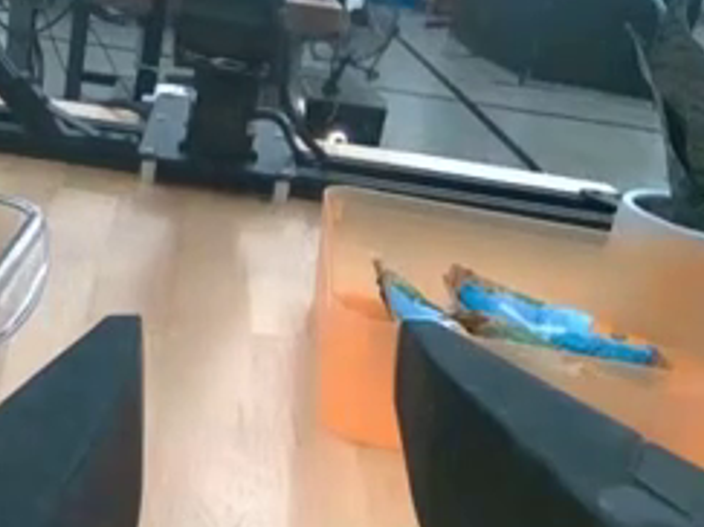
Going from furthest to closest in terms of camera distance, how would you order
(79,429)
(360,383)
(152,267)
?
(152,267) > (360,383) > (79,429)

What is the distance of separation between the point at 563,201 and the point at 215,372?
43.6cm

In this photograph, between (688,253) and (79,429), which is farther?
(688,253)

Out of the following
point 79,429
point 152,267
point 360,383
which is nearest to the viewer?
point 79,429

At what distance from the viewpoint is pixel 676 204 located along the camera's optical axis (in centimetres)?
66.0

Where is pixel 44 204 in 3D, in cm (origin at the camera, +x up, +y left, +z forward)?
(4.3, 22.1, 64.9)

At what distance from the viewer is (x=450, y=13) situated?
450.8cm

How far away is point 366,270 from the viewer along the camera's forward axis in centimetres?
60.1

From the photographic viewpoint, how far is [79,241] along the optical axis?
23.55 inches

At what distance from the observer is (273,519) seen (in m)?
0.388

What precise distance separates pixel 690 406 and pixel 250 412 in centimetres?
19.5

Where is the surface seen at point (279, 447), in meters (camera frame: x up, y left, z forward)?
(-0.085, 0.035, 0.437)

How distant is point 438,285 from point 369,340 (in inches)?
7.34

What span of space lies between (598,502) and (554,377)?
1.201 feet

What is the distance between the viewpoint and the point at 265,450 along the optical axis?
1.418 feet

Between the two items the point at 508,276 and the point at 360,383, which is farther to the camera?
the point at 508,276

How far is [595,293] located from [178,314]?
0.270 meters

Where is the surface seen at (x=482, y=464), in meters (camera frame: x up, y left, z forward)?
(-0.018, -0.011, 0.089)

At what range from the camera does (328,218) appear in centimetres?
57.2

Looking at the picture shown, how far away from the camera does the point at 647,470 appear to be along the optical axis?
77mm

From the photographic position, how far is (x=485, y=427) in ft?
0.288

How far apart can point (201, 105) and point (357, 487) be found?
1.326 ft

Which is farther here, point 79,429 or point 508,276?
point 508,276
